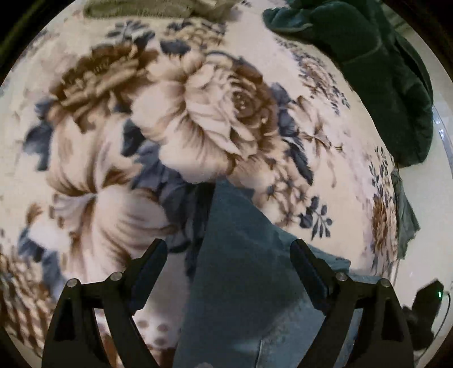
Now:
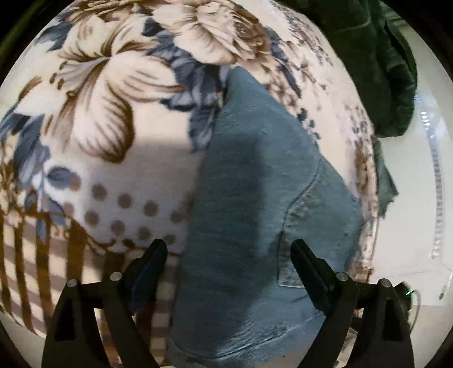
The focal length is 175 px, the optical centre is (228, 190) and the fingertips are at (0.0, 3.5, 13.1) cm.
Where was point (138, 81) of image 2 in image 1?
[130, 226]
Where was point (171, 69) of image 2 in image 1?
[159, 205]
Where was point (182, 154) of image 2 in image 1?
[182, 289]
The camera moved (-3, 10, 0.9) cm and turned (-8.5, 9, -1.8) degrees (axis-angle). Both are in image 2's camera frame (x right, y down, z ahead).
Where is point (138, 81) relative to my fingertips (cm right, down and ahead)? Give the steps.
Match in image 1: (130, 226)
Lens distortion: too large to triangulate
Depth ≈ 11.1 cm
Right of the camera ≈ -7.5 cm
Down from the camera ≈ -9.1 cm
From the fingertips = (right, down, depth) - fingertips = (-7.5, -9.1, 11.1) - (0.0, 3.5, 13.1) = (-7.5, -12.6, -2.0) cm
Between the fingers? no
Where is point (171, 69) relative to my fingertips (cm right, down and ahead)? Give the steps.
Match in image 1: (159, 205)
Lens distortion: too large to triangulate
Depth ≈ 12.5 cm
Right of the camera ≈ -5.2 cm
Down from the camera ≈ -11.2 cm
From the fingertips = (right, down, depth) - fingertips = (-5.2, -11.2, 12.5) - (0.0, 3.5, 13.1) = (-5.2, -14.7, -0.6) cm
Between the fingers? no
